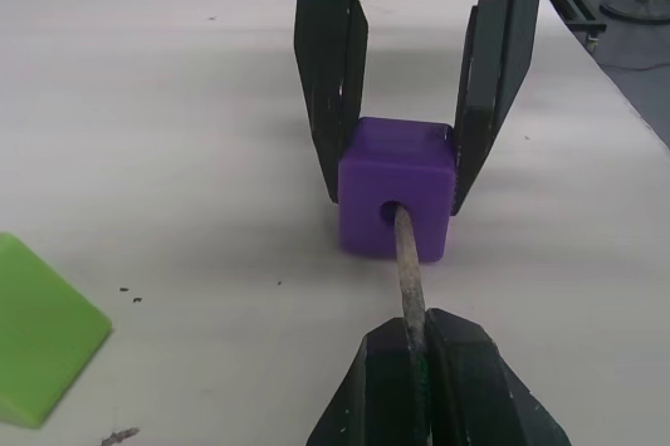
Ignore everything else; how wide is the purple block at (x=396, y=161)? Looks like 29 millimeters.
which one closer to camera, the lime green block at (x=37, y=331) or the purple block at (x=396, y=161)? It looks like the lime green block is nearer.
